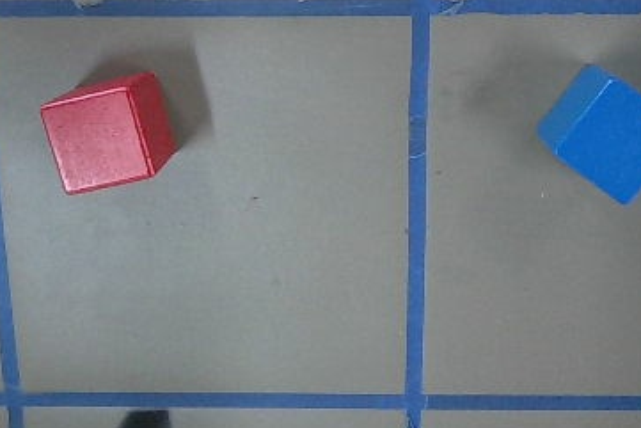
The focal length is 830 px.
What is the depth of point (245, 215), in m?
0.481
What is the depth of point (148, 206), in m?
0.481
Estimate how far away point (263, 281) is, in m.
0.489
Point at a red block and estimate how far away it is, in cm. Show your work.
Location: (107, 130)
Edges: (52, 147), (168, 119)
Span in pixels = sqrt((168 - 52)^2 + (147 - 119)^2) = 119 px
Physical span: about 6.3 cm
Distance = focal length * physical span / span in pixels = 830 * 6.3 / 119 = 43.9 cm
